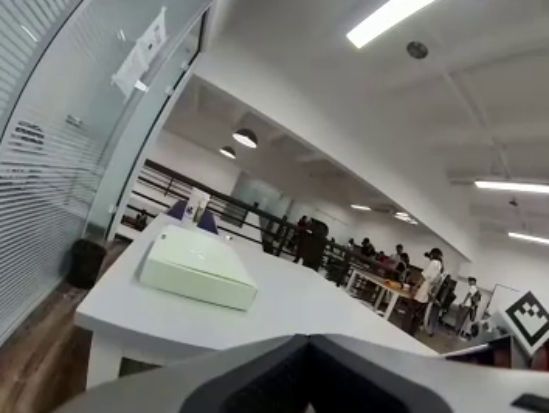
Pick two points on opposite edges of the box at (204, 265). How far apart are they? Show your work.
Real span ~ 24.6 cm
Edges: (150, 250), (253, 279)
Apparent span = sqrt((253 - 150)**2 + (279 - 250)**2) = 107 px
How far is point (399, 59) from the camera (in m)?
2.354
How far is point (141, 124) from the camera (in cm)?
184.2
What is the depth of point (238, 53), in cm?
242.8
